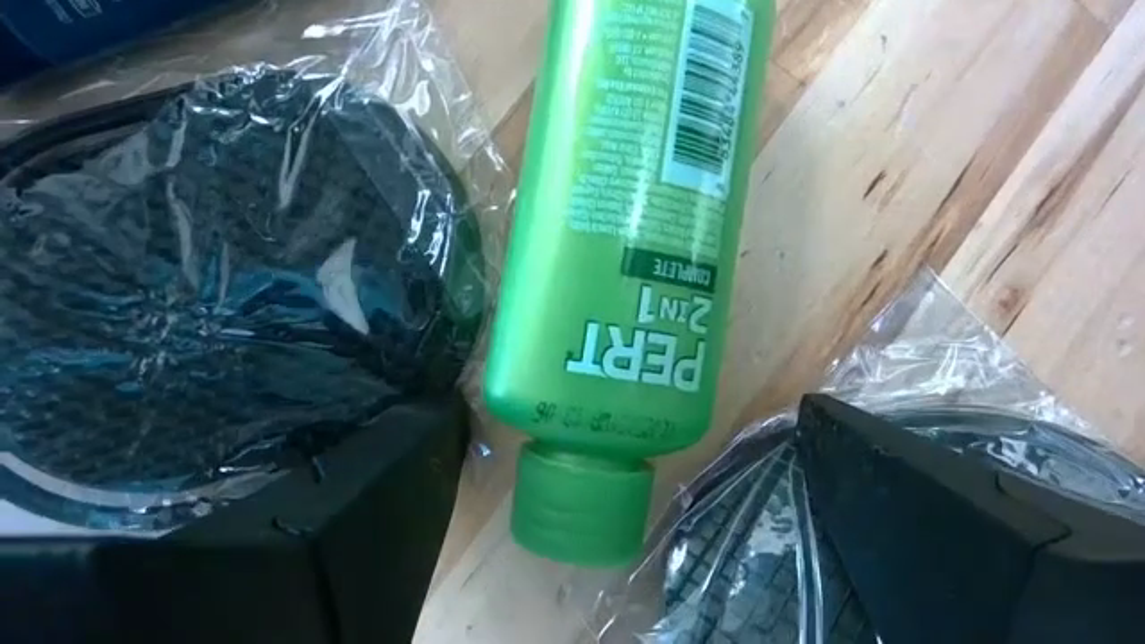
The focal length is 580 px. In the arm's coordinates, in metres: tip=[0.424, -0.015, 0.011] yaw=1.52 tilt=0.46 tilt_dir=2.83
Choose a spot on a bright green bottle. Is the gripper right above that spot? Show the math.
Bright green bottle: at (616, 233)
Spot straight below the gripper: (629, 428)
Error right in the picture ≈ -0.009 m
Error up in the picture ≈ 0.028 m
Picture right, in the arm's axes = (cos(yaw), sin(yaw)) = (cos(1.52), sin(1.52)) = (0.051, 0.999)
Picture up, in the arm's axes = (-sin(yaw), cos(yaw)) = (-0.999, 0.051)
Move = error right · picture right + error up · picture up = -0.009 · (0.051, 0.999) + 0.028 · (-0.999, 0.051) = (-0.028, -0.008) m
New position = tip + move = (0.424, -0.015) + (-0.028, -0.008) = (0.396, -0.023) m
Length of the move = √((-0.028)² + (-0.008)²) = 0.029 m
Lined up (within 0.02 m)? 0.029 ≥ 0.02, so no
